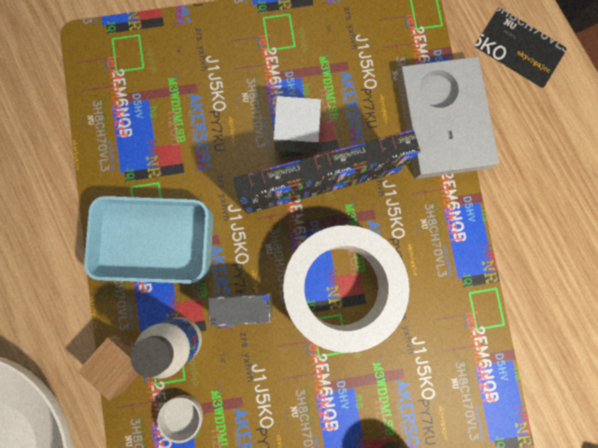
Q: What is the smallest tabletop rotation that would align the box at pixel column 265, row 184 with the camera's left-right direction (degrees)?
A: 16
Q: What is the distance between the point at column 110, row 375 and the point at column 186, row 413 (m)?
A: 0.082
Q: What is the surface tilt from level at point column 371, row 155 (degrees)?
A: 0
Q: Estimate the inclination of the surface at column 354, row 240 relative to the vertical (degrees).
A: 90
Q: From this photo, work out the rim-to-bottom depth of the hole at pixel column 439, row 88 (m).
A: 0.012
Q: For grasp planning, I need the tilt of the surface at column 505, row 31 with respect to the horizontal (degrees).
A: 0
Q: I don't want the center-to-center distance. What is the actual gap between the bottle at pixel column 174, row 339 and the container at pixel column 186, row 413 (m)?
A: 0.028
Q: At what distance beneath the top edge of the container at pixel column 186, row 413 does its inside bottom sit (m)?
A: 0.014
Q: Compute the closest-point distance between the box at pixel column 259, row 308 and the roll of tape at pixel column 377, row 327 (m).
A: 0.013
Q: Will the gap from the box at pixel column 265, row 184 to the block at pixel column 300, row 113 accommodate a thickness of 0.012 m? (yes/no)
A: yes
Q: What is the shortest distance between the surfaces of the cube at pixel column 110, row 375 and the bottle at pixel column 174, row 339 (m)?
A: 0.008
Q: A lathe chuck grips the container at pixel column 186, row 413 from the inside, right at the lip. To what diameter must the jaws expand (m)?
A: 0.037
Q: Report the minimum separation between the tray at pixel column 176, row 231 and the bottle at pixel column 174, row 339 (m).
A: 0.034
